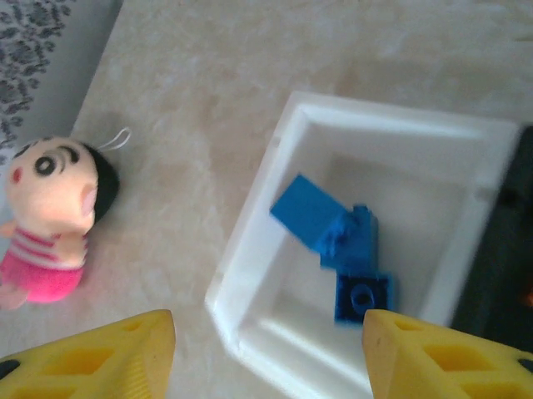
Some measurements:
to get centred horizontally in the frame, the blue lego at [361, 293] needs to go left.
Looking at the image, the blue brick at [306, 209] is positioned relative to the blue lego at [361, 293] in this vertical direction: up.
